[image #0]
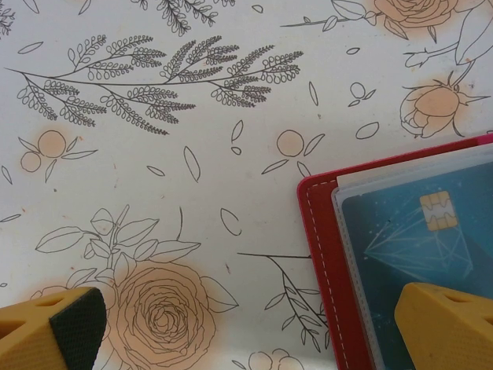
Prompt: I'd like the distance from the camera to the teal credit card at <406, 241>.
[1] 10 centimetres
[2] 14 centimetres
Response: [1] 10 centimetres

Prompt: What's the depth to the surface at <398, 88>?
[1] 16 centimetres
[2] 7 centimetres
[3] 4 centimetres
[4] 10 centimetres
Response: [4] 10 centimetres

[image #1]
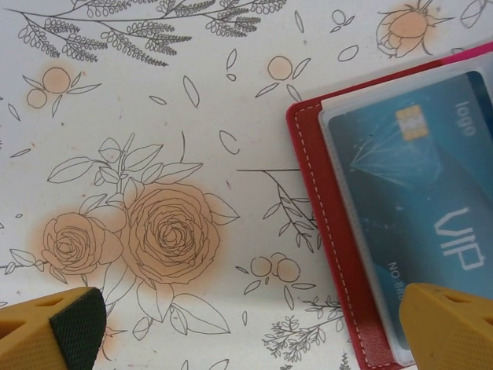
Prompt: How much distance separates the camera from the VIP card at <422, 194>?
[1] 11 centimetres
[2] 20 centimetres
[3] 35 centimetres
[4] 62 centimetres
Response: [1] 11 centimetres

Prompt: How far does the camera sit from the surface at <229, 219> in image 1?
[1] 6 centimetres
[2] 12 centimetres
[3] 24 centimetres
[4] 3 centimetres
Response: [2] 12 centimetres

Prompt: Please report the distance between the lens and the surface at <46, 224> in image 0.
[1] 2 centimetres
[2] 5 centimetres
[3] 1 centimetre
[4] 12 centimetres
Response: [4] 12 centimetres

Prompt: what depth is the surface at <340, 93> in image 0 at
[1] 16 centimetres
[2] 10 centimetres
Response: [2] 10 centimetres

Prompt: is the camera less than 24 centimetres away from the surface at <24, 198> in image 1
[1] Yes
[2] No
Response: [1] Yes

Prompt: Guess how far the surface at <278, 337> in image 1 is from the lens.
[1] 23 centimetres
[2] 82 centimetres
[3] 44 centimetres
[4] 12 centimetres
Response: [4] 12 centimetres

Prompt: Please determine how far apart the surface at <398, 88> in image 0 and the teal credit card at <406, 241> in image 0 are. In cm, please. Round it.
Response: 5 centimetres

